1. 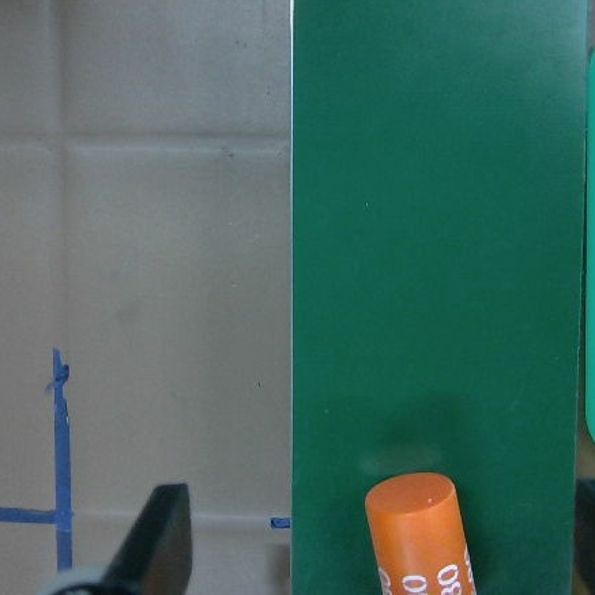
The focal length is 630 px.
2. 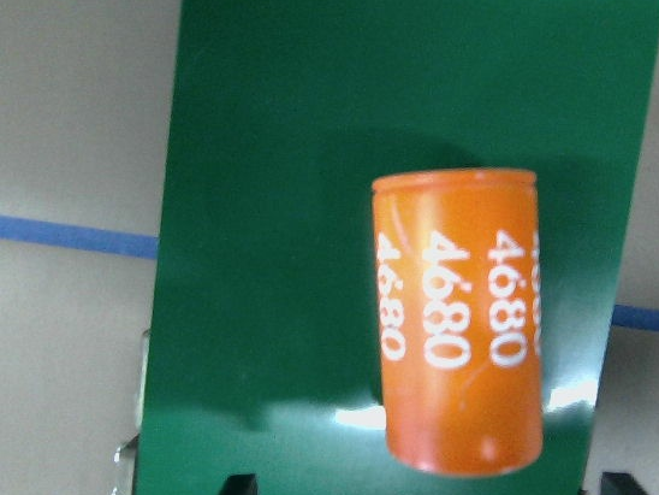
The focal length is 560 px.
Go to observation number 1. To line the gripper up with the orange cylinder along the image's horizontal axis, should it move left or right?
right
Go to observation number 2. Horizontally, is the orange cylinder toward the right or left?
right
